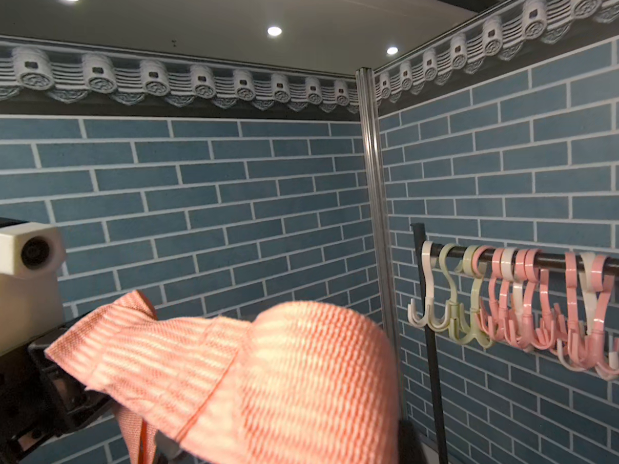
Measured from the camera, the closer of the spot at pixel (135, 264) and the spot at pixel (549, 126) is the spot at pixel (549, 126).
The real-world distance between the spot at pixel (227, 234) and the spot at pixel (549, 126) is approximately 64.4 cm.
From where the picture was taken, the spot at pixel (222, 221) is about 77.4 cm away.
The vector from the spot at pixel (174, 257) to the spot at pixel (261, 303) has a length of 20.0 cm.
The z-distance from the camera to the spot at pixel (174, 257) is 74.1 cm.
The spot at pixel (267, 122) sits 80.2 cm from the camera.
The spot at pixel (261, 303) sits 82.1 cm from the camera.
